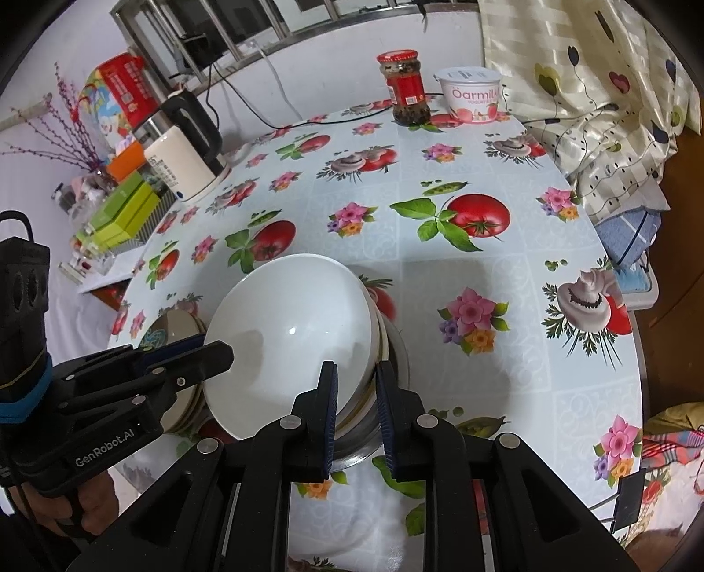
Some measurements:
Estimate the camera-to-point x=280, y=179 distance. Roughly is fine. 41 cm
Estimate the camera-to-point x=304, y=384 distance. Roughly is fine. 16 cm
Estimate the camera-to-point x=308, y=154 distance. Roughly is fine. 43 cm
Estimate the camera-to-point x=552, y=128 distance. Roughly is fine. 34 cm
